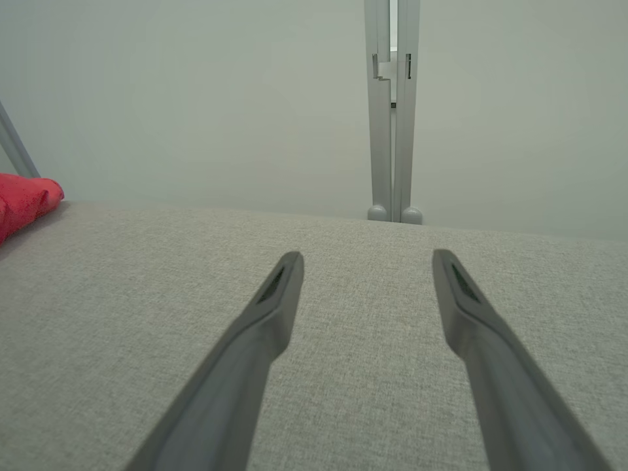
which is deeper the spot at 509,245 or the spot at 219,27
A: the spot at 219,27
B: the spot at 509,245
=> A
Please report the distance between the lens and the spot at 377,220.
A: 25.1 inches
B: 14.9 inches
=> A
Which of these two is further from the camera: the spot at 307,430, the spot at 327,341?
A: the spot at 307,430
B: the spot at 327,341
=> B
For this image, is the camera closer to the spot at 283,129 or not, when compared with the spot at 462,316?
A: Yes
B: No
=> B
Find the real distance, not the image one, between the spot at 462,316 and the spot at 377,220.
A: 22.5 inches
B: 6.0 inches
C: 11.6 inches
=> A
